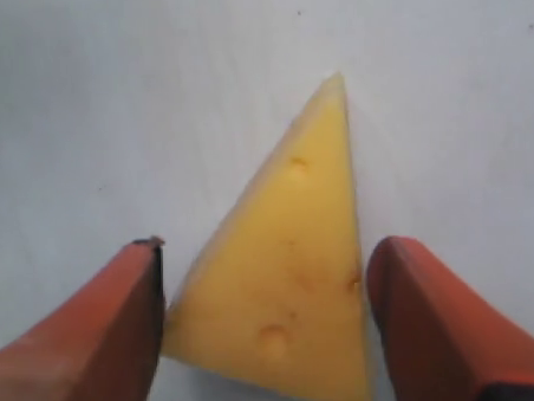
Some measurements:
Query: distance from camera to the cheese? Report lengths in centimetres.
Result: 12 centimetres
